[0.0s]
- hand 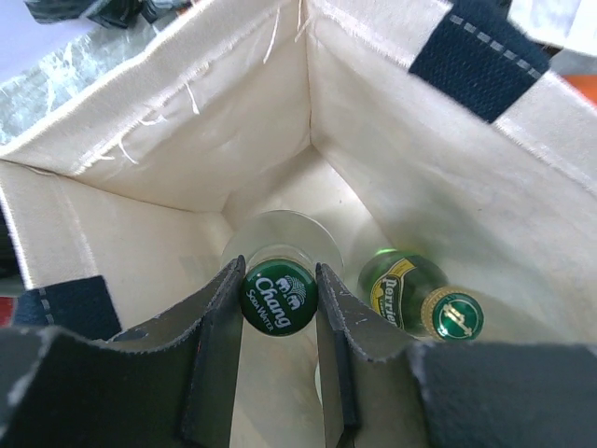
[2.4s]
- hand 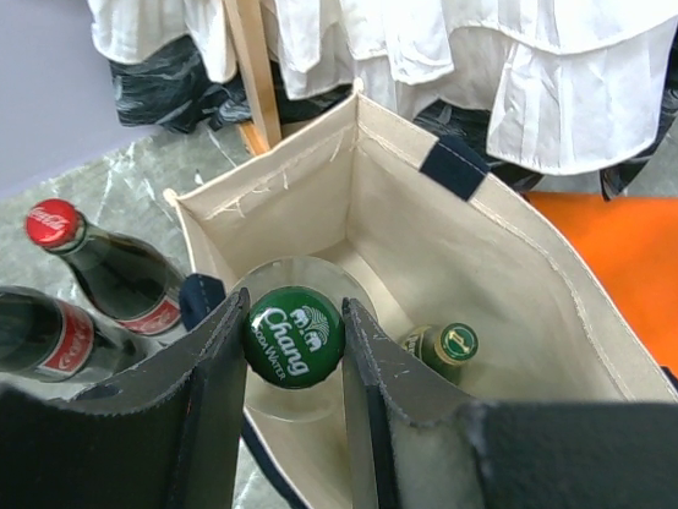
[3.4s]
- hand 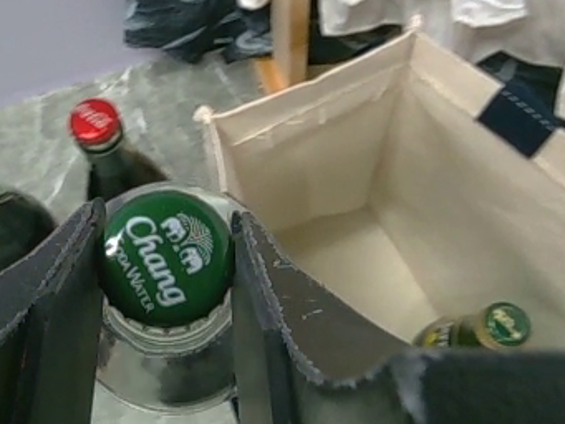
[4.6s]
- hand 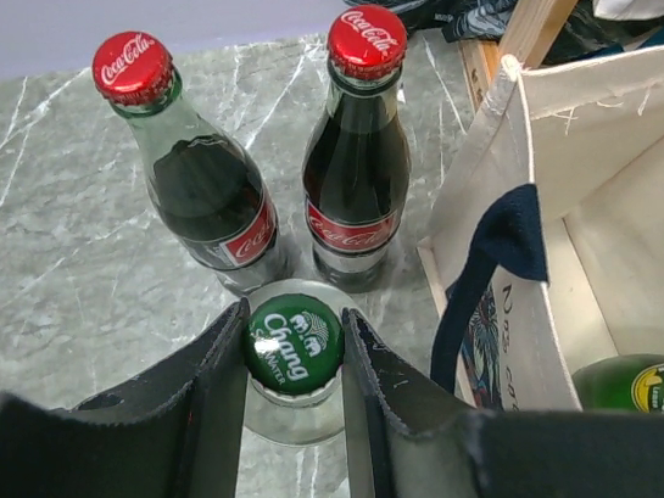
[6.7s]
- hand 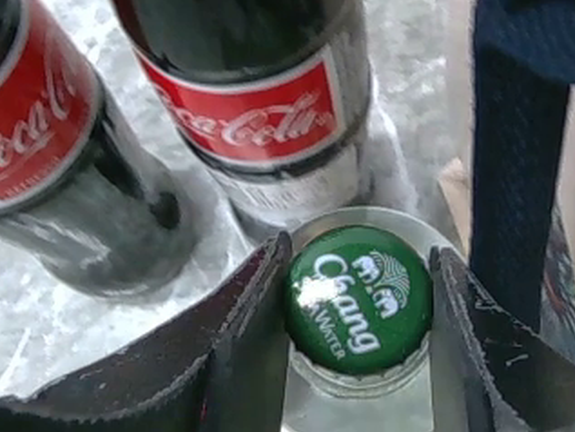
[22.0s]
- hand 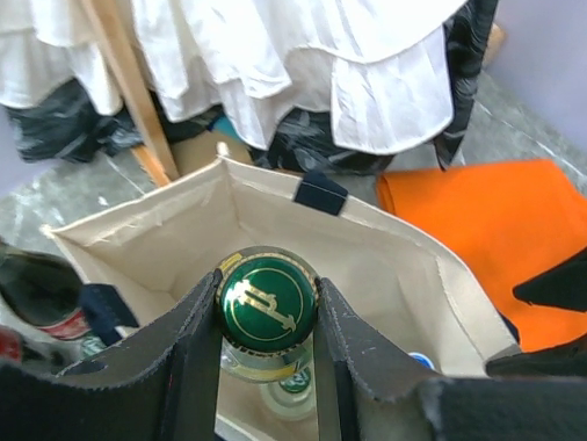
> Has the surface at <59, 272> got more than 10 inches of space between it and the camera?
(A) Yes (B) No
A
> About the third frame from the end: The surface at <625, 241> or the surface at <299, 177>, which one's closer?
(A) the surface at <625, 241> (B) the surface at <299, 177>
A
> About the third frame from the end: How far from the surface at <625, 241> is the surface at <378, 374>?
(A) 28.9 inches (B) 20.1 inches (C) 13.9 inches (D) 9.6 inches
C
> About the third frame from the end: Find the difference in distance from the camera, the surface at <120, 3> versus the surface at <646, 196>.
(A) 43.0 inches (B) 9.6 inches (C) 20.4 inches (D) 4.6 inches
D
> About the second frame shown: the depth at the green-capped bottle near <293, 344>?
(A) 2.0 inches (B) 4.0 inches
B
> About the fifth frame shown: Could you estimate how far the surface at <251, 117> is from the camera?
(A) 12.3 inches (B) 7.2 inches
B
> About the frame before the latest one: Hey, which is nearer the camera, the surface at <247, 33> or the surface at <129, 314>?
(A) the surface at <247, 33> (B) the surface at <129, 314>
A
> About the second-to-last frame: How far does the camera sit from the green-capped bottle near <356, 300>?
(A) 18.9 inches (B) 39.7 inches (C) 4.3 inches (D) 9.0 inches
C
